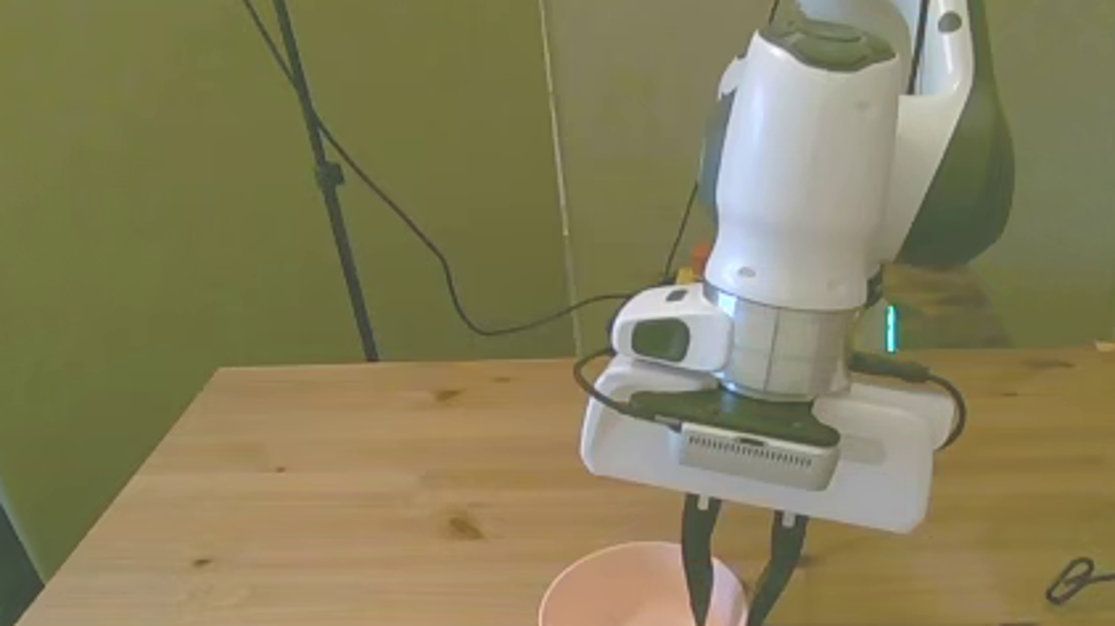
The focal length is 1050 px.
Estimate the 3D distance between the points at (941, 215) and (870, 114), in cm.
10.8
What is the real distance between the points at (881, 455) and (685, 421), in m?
0.109
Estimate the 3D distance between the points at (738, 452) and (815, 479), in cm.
4.5
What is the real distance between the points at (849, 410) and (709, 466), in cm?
8.5
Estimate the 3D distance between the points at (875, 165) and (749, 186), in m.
0.062
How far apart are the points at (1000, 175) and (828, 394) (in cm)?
15.7
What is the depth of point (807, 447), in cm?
57.4
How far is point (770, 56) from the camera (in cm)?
49.6
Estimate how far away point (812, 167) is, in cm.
49.5
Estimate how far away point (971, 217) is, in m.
0.579
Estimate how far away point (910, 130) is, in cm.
57.8
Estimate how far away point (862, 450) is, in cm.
57.1
